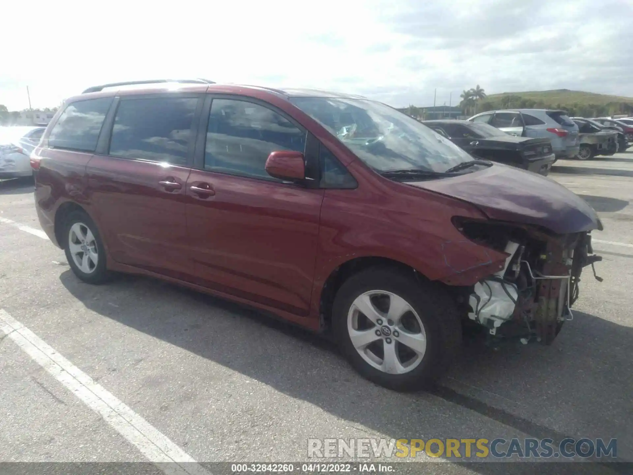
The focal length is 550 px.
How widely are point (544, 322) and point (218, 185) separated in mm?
2335

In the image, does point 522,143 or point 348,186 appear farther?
point 522,143

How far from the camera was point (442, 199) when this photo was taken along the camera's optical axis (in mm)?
3150

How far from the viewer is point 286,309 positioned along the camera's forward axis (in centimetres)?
382

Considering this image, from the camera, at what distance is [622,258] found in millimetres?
6062

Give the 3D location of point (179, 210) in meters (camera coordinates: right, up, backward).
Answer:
(-1.05, 0.21, -4.23)

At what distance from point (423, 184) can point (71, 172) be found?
346 cm

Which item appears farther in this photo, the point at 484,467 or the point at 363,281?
the point at 363,281

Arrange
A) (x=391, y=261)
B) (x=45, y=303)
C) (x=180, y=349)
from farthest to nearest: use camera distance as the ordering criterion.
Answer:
(x=45, y=303) > (x=180, y=349) > (x=391, y=261)

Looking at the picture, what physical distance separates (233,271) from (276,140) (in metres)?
1.00

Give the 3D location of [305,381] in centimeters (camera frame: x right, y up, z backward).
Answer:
(-7, -92, -352)

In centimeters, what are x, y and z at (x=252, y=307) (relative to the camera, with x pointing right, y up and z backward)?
(-49, -53, -418)

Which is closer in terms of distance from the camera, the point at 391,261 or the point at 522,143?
the point at 391,261

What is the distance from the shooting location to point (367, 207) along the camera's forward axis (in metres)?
3.32

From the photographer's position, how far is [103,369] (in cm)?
373

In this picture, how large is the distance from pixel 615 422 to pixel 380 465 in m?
1.36

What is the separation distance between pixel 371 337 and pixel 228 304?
1.80 metres

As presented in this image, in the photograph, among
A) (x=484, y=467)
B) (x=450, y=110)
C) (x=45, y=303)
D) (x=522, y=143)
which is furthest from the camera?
(x=450, y=110)

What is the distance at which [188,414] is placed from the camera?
3.18 metres

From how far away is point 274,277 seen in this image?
3.80 metres

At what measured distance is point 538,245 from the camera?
3.25m

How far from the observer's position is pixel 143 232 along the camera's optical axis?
4.61 metres

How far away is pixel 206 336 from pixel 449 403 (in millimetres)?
1898
